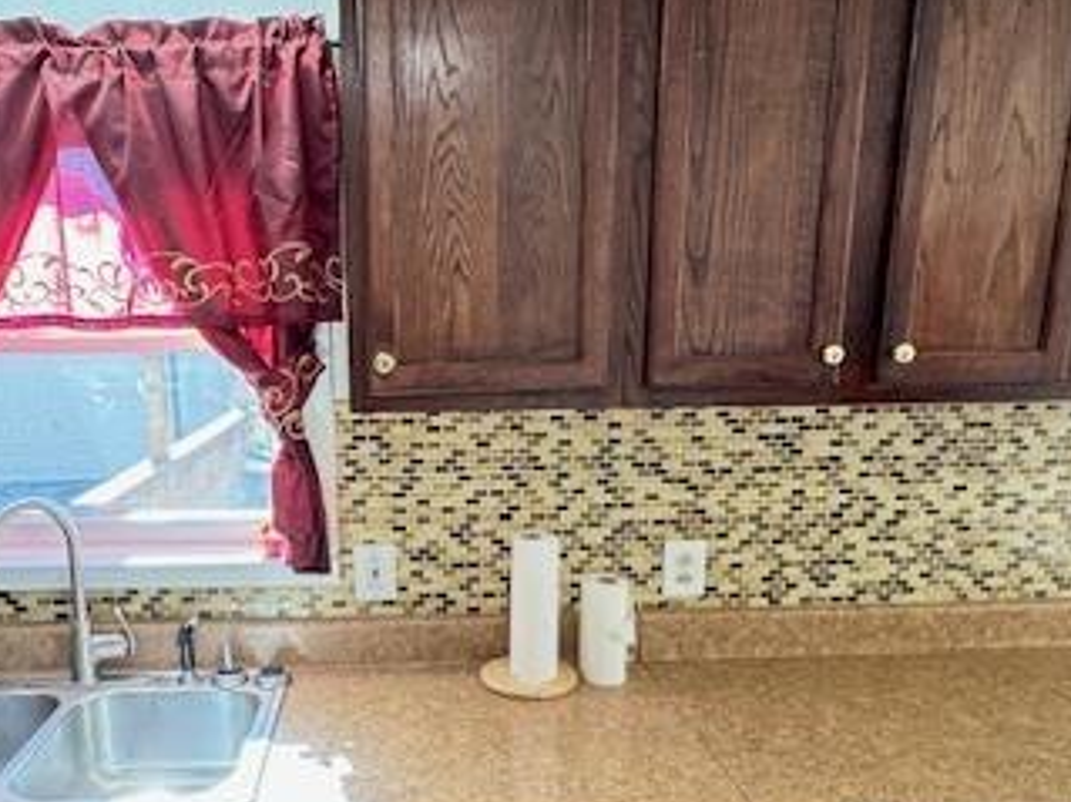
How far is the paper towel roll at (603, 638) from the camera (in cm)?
172.1
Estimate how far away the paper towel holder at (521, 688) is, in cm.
171.2
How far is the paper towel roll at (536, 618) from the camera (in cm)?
168.2
